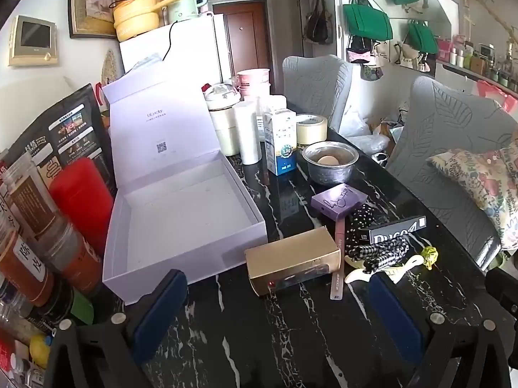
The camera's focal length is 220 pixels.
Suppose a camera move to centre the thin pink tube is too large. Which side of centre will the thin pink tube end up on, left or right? left
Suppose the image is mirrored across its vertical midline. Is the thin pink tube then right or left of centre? left
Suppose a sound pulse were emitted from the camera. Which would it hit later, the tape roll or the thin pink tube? the tape roll
